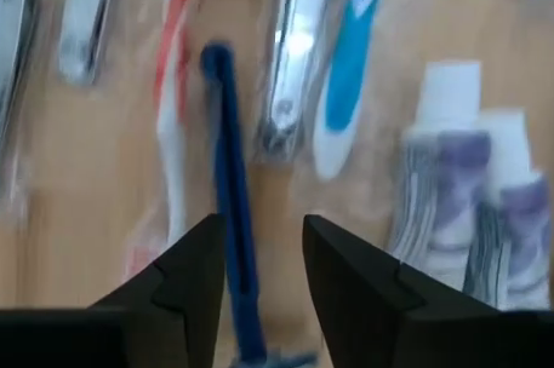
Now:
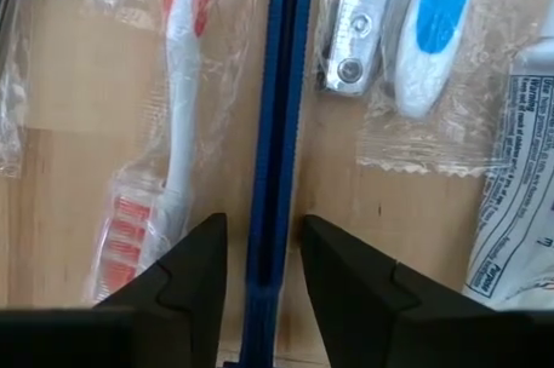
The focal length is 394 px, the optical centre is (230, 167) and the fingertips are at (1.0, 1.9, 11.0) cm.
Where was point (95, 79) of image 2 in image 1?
[86, 156]
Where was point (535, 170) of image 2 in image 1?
[419, 217]
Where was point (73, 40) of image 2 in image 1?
[68, 127]
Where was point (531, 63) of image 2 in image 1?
[410, 138]
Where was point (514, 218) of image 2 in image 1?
[409, 251]
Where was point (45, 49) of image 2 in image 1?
[46, 133]
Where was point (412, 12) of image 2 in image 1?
[322, 101]
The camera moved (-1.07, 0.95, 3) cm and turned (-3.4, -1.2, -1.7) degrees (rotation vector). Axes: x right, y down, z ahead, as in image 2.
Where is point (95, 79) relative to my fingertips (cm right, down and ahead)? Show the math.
Match in image 1: (86, 156)
Lens distortion: small
Without the rotation = (86, 156) rotated by (3.4, 1.2, 1.7) degrees = (96, 129)
Parallax in y = 129 - 79 = 50 px
Pixels from centre = 129 - 167 = -38 px
Depth = (focal length · move down - pixels from centre · move ahead) / parallax = (394 · 0.95 - (-38) · 3) / 50 = (374.3 - (-114)) / 50 = 488.3 / 50 = 9.8 cm
Right of the camera = (x - centre x) · depth / focal length = (95 - 230) · 9.8 / 394 = -3.4 cm
Down from the camera = (y - centre y) · depth / focal length = (79 - 167) · 9.8 / 394 = -2.2 cm
From the fingertips = (right, down, depth) - fingertips = (-3.4, -2.2, 9.8) - (1.0, 1.9, 11.0) = (-4.4, -4.1, -1.2) cm
Between the fingers? no
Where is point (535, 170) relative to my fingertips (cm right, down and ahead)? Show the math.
Match in image 1: (419, 217)
Lens distortion: small
Without the rotation = (419, 217) rotated by (3.4, 1.2, 1.7) degrees = (427, 200)
Parallax in x = 427 - 535 = -108 px
Pixels from centre = 427 - 230 = 197 px
Depth = (focal length · move right - pixels from centre · move ahead) / parallax = (394 · (-1.07) - 197 · 3) / (-108) = (-421.58 - 591) / (-108) = -1012.58 / (-108) = 9.4 cm
Right of the camera = (x - centre x) · depth / focal length = (535 - 230) · 9.4 / 394 = 7.3 cm
Down from the camera = (y - centre y) · depth / focal length = (170 - 167) · 9.4 / 394 = 0.1 cm
From the fingertips = (right, down, depth) - fingertips = (7.3, 0.1, 9.4) - (1.0, 1.9, 11.0) = (6.3, -1.8, -1.6) cm
Between the fingers? no
